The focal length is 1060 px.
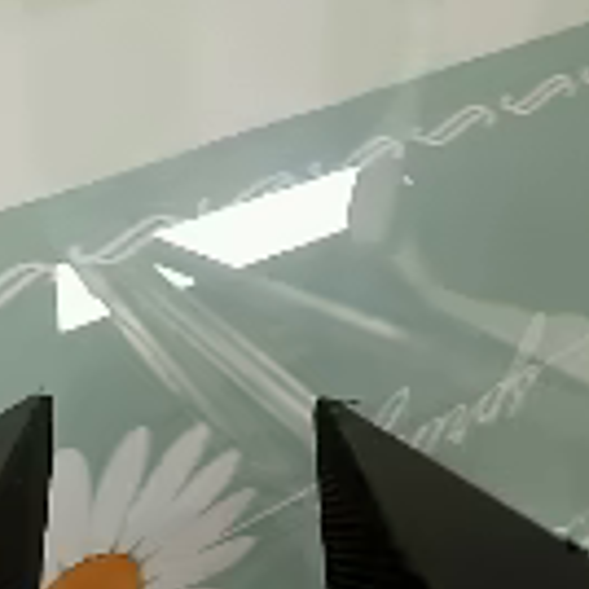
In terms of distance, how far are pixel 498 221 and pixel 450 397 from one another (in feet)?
0.220

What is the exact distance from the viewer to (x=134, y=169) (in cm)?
23.7

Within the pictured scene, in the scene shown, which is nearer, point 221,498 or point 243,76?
point 243,76

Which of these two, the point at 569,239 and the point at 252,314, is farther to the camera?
the point at 569,239

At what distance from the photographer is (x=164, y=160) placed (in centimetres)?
24.2

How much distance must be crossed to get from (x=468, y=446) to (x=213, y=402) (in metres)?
0.136

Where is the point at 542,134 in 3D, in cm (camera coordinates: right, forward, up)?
(7.6, 33.3, 5.0)

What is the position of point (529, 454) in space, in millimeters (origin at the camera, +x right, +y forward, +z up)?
(92, 428, -63)

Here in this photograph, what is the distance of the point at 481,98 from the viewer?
1.002 ft

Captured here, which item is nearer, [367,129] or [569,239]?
[367,129]

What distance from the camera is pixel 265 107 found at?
0.833 ft

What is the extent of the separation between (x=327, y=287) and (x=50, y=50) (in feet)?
0.389

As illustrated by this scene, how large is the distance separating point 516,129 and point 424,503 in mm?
248

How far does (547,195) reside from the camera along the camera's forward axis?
13.80 inches

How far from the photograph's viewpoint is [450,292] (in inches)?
13.43

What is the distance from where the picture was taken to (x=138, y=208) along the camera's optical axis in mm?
243

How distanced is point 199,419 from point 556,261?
0.149 m

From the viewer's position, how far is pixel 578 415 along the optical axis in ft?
1.442

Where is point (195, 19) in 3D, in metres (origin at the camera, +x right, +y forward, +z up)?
(-0.021, 0.228, 0.060)

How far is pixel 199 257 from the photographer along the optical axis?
263mm

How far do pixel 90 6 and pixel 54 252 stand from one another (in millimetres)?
56
